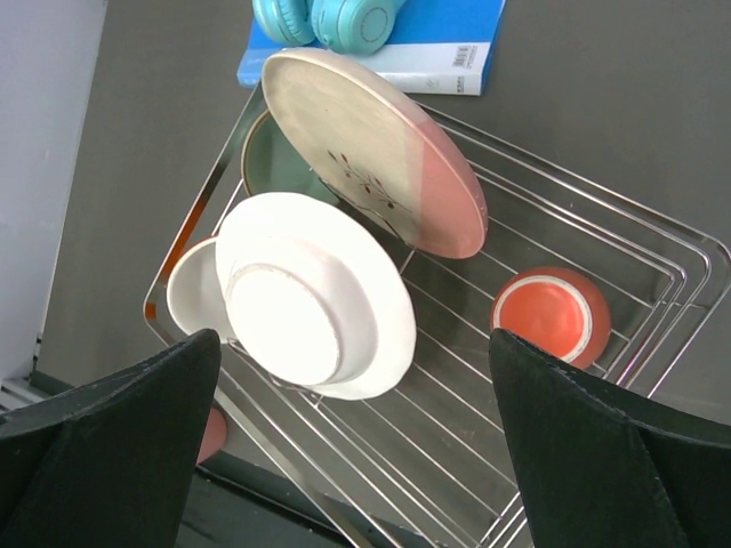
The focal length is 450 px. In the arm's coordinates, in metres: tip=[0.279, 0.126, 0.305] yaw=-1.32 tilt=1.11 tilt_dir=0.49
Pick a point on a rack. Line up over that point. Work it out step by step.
Rack: pixel (415, 457)
Going straight down, the gripper lands at: (498, 352)
Offset right in the image ≈ -0.083 m
Offset up in the image ≈ -0.099 m
Image right, in the arm's axes = (cos(yaw), sin(yaw)) = (cos(-1.32), sin(-1.32)) = (0.248, -0.969)
Image up, in the arm's axes = (-sin(yaw), cos(yaw)) = (0.969, 0.248)
Move = offset right * image right + offset up * image up = -0.083 * (0.248, -0.969) + (-0.099) * (0.969, 0.248) = (-0.117, 0.056) m
Target = tip + move = (0.279, 0.126) + (-0.117, 0.056) = (0.162, 0.182) m
Distance to move = sqrt((-0.117)^2 + 0.056^2) = 0.130 m
Lined up before the move (within 0.02 m)? 0.130 >= 0.02, so no
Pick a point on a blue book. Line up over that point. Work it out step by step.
Blue book: pixel (438, 51)
Going straight down, the gripper lands at: (498, 352)
Offset right in the image ≈ -0.039 m
Offset up in the image ≈ 0.301 m
Image right, in the arm's axes = (cos(yaw), sin(yaw)) = (cos(-1.32), sin(-1.32)) = (0.248, -0.969)
Image up, in the arm's axes = (-sin(yaw), cos(yaw)) = (0.969, 0.248)
Move = offset right * image right + offset up * image up = -0.039 * (0.248, -0.969) + 0.301 * (0.969, 0.248) = (0.282, 0.112) m
Target = tip + move = (0.279, 0.126) + (0.282, 0.112) = (0.561, 0.238) m
Distance to move = sqrt(0.282^2 + 0.112^2) = 0.303 m
Lined up before the move (within 0.02 m)? 0.303 >= 0.02, so no
